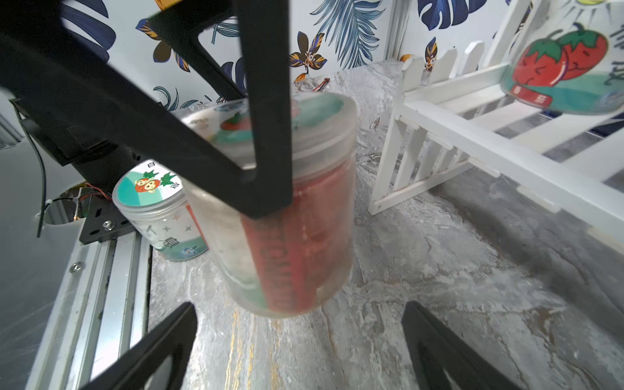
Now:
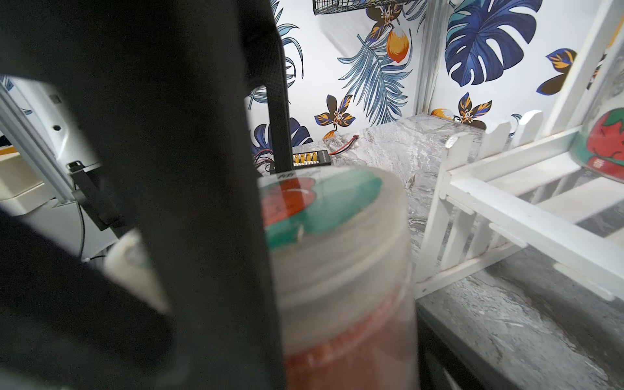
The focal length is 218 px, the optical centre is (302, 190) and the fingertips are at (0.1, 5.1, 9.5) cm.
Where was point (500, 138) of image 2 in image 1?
[448, 66]
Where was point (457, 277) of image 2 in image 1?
[406, 197]
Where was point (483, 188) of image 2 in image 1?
[429, 107]
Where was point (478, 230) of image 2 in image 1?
[424, 158]
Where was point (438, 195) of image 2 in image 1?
[394, 117]
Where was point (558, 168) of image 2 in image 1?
[489, 95]
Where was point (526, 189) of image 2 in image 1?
[463, 110]
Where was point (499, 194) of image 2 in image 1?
[441, 112]
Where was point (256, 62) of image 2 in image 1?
out of view
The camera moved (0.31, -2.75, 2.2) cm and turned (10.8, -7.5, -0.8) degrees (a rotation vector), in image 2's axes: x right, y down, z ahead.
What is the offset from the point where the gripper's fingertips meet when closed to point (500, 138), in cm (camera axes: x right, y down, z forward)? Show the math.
Same point in image 1: (448, 66)
Lens distortion: small, but non-square pixels can throw off triangulation
Estimated depth: about 16.9 cm
Right of the camera: about 15.4 cm
Down from the camera: about -3.7 cm
Offset = (right, down, depth) - fingertips = (15.4, -3.7, 16.9) - (0.1, 5.1, 9.5) = (15.3, -8.8, 7.4) cm
Between the fingers? no
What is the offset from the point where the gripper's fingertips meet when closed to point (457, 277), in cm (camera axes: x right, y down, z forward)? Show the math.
Same point in image 1: (406, 197)
Lens distortion: small, but non-square pixels can throw off triangulation
Estimated depth: about 24.5 cm
Right of the camera: about 17.5 cm
Down from the camera: about 9.1 cm
Offset = (right, down, depth) - fingertips = (17.5, 9.1, 24.5) - (0.1, 5.1, 9.5) = (17.4, 4.0, 15.0) cm
Between the fingers? no
